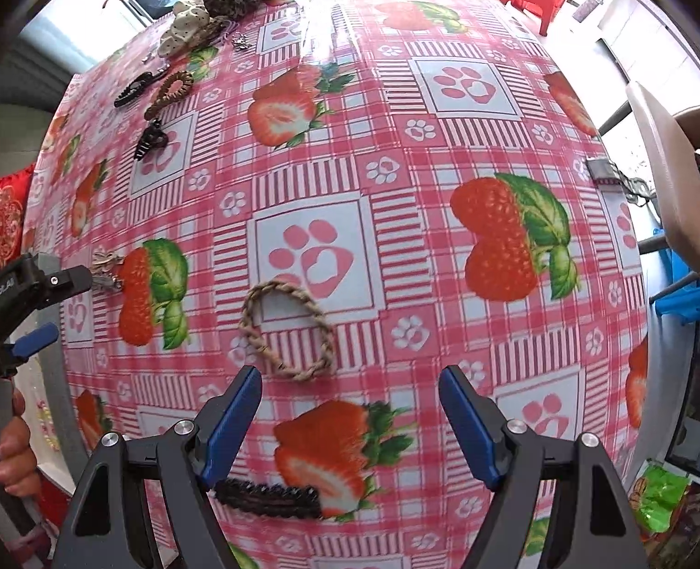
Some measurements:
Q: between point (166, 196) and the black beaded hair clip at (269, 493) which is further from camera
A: point (166, 196)
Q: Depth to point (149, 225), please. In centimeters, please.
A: 17.7 cm
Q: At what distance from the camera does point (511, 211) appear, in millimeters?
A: 147 mm
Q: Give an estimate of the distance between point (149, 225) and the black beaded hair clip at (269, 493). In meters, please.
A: 0.211 m
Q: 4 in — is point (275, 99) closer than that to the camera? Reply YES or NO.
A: NO
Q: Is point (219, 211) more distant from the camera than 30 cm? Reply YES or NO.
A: NO
